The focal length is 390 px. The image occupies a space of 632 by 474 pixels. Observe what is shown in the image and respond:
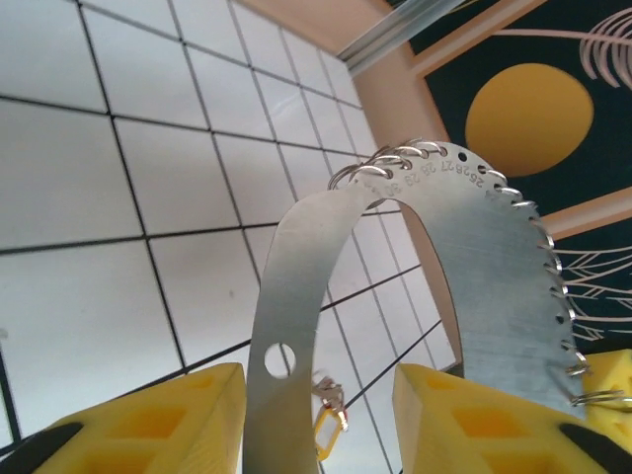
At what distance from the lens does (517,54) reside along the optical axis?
24.65 inches

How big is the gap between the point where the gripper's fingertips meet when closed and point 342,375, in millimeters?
337

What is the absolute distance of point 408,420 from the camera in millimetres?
82

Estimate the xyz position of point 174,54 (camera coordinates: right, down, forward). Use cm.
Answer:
(-13.6, -17.9, 37.6)

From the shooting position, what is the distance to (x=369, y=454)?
1.316 feet

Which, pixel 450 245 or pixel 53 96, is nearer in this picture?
pixel 450 245

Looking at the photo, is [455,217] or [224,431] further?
[455,217]

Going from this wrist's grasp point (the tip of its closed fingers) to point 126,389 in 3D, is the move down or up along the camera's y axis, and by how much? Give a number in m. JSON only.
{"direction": "down", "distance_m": 0.060}

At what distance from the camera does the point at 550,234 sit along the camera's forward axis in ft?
2.04

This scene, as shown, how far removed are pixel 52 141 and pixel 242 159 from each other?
0.584ft

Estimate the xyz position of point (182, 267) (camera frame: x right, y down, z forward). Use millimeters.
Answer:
(-102, 22, 303)

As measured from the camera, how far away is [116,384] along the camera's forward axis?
23.7 cm

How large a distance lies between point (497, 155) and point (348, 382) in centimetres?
46.9

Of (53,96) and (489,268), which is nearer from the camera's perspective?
(489,268)

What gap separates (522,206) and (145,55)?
13.33 inches

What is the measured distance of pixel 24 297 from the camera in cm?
21.6

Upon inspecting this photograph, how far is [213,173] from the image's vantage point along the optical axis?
365 mm

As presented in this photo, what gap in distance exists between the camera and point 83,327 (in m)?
0.23

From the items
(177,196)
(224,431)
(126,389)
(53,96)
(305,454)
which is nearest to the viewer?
(224,431)

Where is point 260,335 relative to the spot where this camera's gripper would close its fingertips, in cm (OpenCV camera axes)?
(-1.6, -0.8, 1.2)

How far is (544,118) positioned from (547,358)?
0.60 m

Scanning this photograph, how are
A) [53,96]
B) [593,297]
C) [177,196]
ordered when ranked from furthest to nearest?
[593,297] → [177,196] → [53,96]

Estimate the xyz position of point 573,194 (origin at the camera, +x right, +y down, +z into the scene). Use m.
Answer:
(0.402, -0.070, 0.601)

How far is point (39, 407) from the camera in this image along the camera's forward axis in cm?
20.5

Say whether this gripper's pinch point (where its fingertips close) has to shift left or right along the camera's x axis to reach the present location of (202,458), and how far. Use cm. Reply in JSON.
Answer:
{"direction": "left", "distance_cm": 2.0}

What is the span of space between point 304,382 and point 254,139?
363 mm

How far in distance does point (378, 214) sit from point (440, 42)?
0.34 m
